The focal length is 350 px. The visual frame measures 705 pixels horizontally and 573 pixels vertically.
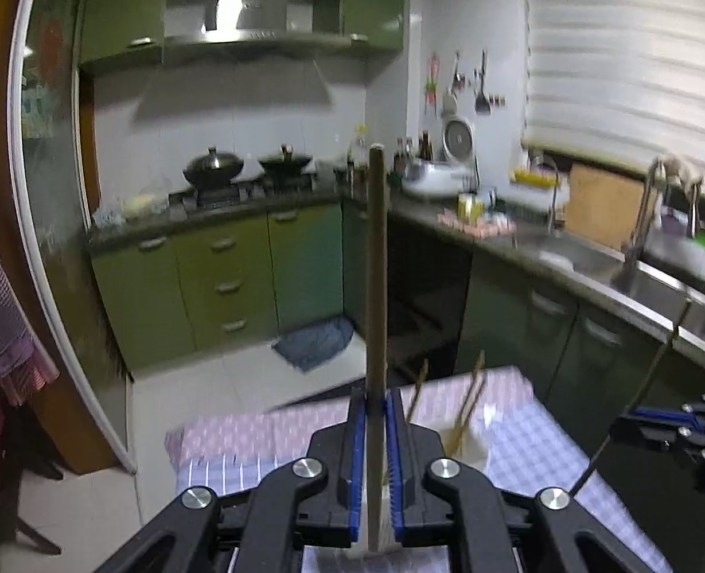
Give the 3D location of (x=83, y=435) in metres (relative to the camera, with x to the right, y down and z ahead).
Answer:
(-1.067, 0.546, 0.988)

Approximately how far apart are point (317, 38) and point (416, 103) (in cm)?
71.4

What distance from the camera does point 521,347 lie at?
99.5 centimetres

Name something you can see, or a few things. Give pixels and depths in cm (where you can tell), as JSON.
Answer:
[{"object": "steel sink", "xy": [658, 287], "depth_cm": 80.7}, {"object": "brown chopstick", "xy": [377, 281]}, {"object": "blue mat", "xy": [313, 341], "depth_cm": 198.0}]

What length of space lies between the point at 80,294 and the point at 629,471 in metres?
1.99

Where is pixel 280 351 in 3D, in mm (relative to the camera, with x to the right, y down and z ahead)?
(-399, 353, 1904)

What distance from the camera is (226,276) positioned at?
65.53 inches

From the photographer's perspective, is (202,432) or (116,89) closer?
(202,432)

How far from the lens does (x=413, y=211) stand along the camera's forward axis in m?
1.41

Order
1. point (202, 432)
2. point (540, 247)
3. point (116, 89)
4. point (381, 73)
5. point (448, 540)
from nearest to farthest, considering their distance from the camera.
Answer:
point (448, 540), point (202, 432), point (540, 247), point (116, 89), point (381, 73)

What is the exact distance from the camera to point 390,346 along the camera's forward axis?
1.75 m

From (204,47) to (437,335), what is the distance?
1.75 meters

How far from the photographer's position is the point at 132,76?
4.709 feet

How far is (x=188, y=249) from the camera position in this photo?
1.51m

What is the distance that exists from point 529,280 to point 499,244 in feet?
0.55

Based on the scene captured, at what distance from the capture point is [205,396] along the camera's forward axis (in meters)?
1.58

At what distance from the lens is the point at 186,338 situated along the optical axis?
1.68 metres
